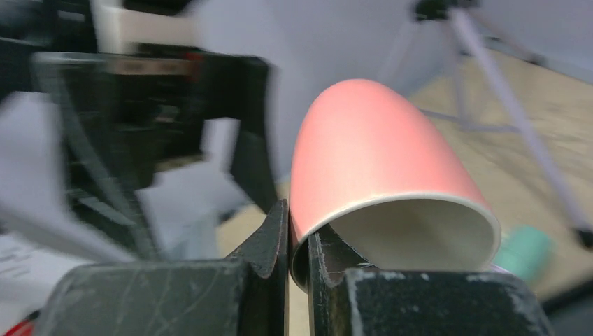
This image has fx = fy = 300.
Query: How far would I have to move to get from the spot at pixel <99, 183> to the spot at pixel <268, 269> in a straight line?
A: 57 centimeters
B: 15 centimeters
C: 29 centimeters
D: 8 centimeters
Result: B
Query: Depth estimate for the mug at <370, 148>, please.
A: 20 centimeters
B: 11 centimeters
Result: B
Query: From the camera's point of view, is the spot at pixel <197, 270> or the spot at pixel <394, 227> farther away?
A: the spot at pixel <197, 270>
B: the spot at pixel <394, 227>
Result: B
